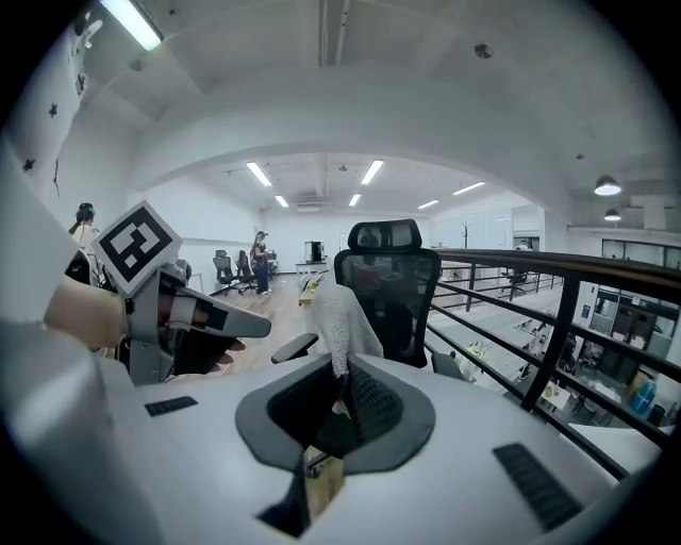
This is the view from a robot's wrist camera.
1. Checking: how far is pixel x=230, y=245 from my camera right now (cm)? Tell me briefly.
That's 415 centimeters.
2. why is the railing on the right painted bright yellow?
it isn't yellow, the railing is dark.
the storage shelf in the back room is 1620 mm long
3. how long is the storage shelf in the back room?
1620 mm
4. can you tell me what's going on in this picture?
it's a fisheye view from a gripper in a bright white office, with a white cloth in front of a black office chair, a railing on the right and a few people in the background.
